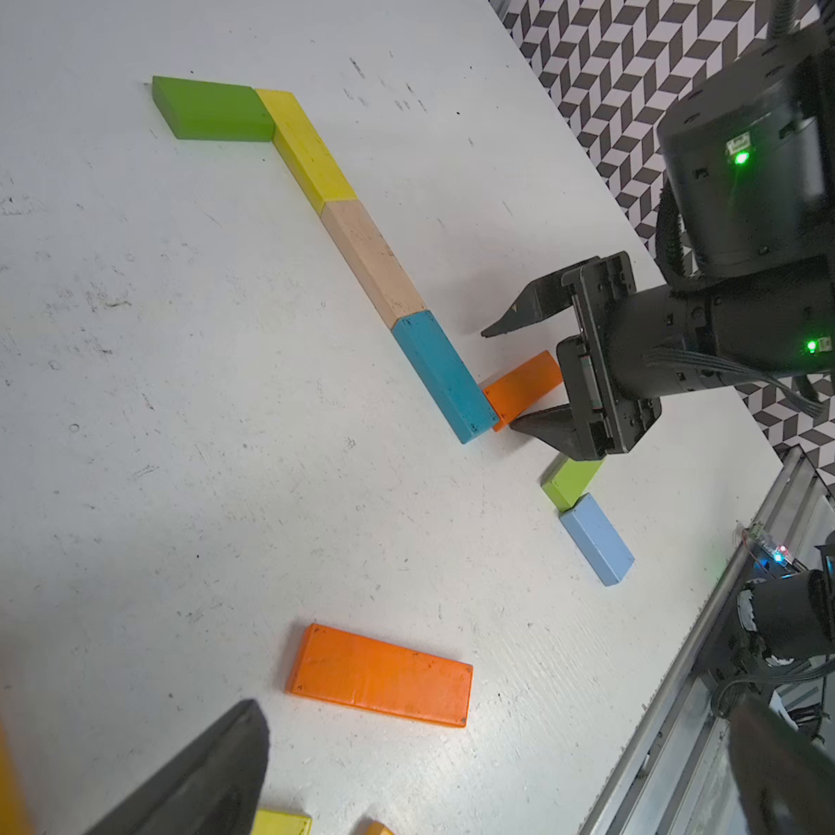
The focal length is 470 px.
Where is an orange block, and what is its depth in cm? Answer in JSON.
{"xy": [356, 671], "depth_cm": 22.1}
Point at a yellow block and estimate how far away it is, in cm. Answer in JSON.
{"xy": [300, 146], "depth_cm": 32.6}
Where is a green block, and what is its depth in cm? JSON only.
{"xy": [208, 111], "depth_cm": 29.3}
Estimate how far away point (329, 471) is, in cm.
26.2
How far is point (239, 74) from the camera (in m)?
0.34
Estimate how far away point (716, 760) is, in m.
0.34
